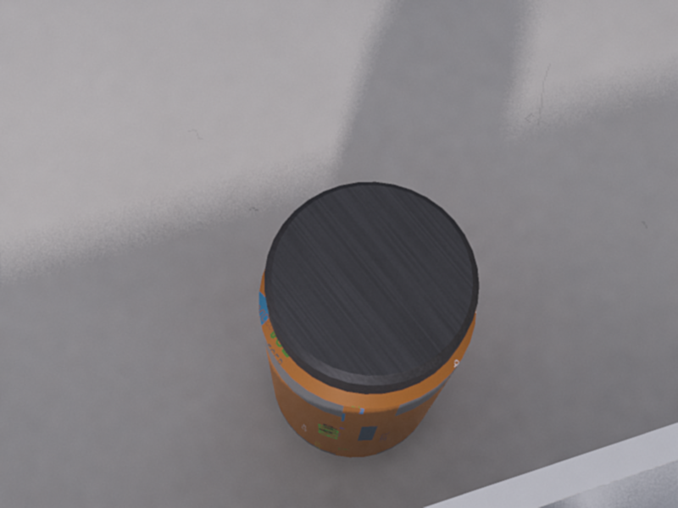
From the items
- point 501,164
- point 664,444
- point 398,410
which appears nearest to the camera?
point 664,444

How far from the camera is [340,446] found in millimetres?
304

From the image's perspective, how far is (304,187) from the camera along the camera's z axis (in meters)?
0.370

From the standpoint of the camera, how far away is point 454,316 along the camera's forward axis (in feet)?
0.739

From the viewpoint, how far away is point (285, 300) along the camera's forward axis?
0.226 metres

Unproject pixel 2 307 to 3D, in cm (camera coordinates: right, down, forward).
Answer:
(-13.3, 2.1, 34.8)

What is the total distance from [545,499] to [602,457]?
18mm

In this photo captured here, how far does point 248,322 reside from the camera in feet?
1.145

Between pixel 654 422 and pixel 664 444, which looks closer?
pixel 664 444

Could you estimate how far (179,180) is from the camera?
0.370m

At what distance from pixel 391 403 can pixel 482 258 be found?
0.452 ft

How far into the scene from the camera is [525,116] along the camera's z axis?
385 mm

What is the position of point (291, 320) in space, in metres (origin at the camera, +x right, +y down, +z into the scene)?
(-0.012, 0.017, 0.224)

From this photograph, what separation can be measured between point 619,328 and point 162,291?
18.3 centimetres

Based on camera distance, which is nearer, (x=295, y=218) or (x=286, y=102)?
(x=295, y=218)

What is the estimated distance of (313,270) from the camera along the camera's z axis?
0.750 ft

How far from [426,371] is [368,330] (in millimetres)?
18
